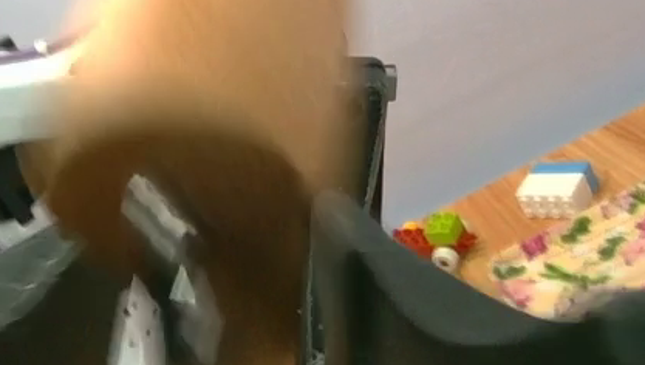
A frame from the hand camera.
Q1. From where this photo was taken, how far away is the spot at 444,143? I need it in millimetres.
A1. 916 mm.

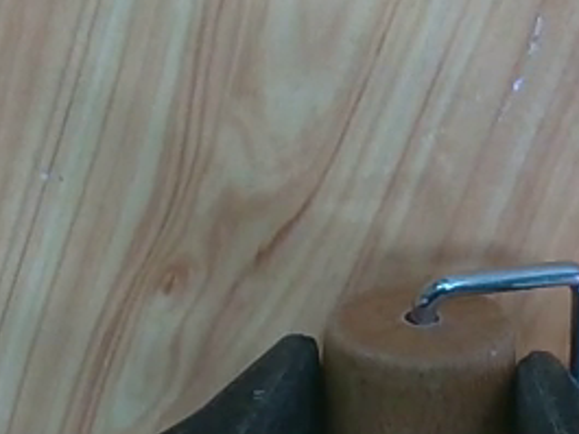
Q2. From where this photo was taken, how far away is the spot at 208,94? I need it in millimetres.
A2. 143 mm.

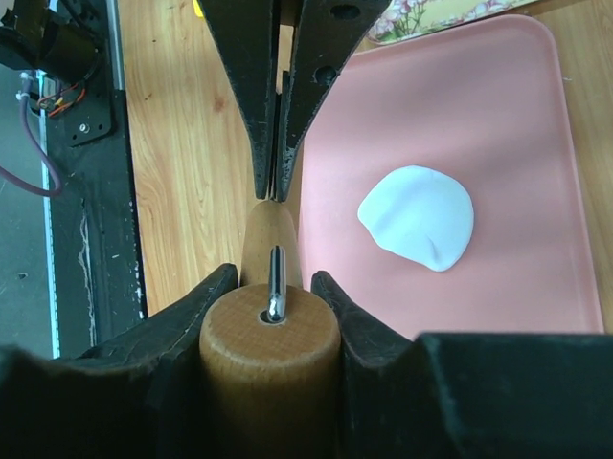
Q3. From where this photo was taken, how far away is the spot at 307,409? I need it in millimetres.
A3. 87 mm.

